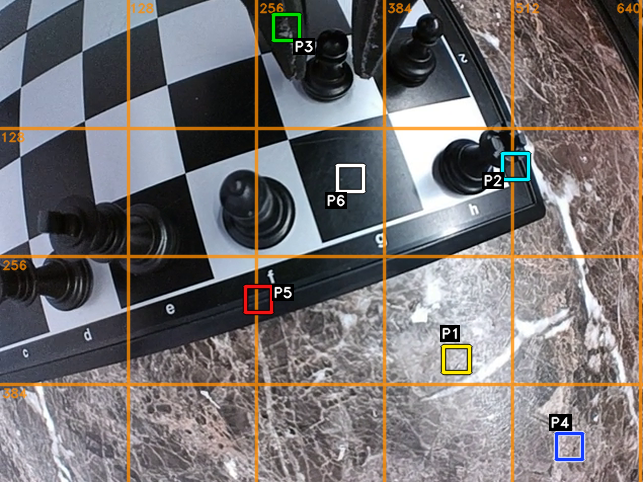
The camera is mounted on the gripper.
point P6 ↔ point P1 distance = 7 centimetres
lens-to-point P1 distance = 11 centimetres
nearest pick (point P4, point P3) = point P3
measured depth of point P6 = 10 centimetres
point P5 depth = 9 centimetres
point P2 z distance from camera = 10 centimetres
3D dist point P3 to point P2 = 8 centimetres
